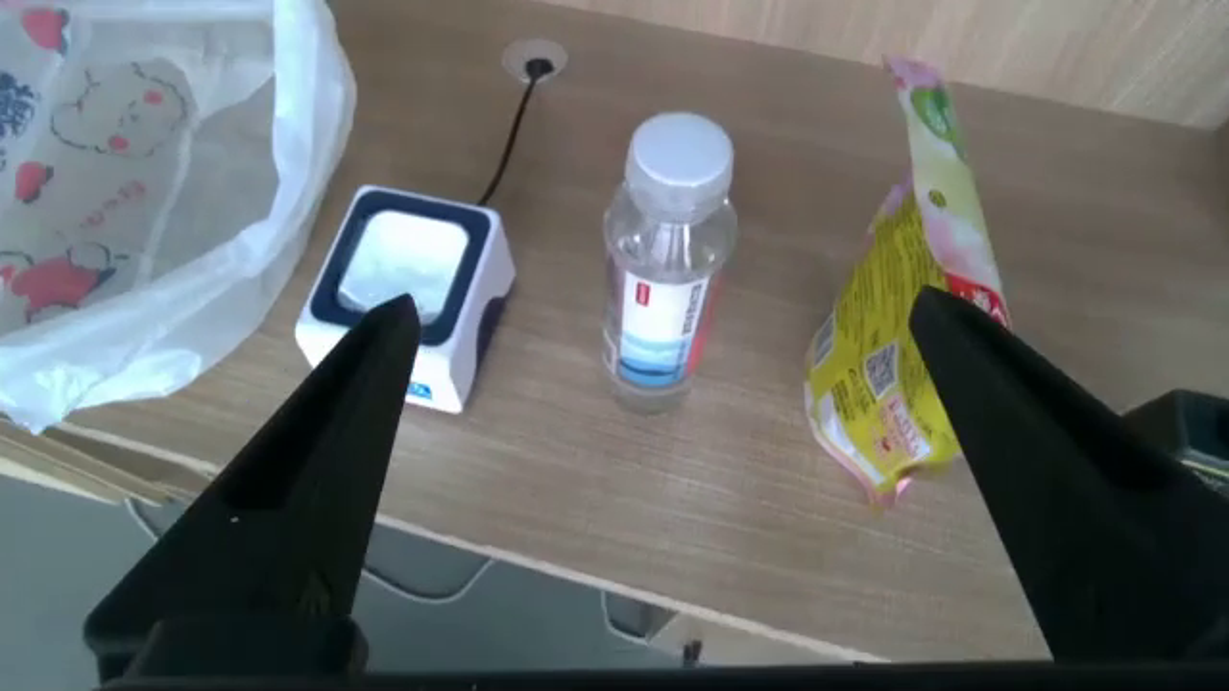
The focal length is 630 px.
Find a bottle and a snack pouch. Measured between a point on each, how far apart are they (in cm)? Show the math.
Bottle: at (673, 221), depth ≈ 22.6 cm
Snack pouch: at (876, 415), depth ≈ 29.0 cm
Gap across the image ≈ 12.8 cm
Depth gap = 29.0 − 22.6 = 6.4 cm
Straight-line distance = √(gap across the image² + depth gap²) = √(12.8² + 6.4²) = 14.3 cm
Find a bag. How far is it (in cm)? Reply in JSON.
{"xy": [173, 150], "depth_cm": 45.7}
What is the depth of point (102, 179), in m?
0.437
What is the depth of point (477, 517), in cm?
34.5
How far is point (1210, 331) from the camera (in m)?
0.387
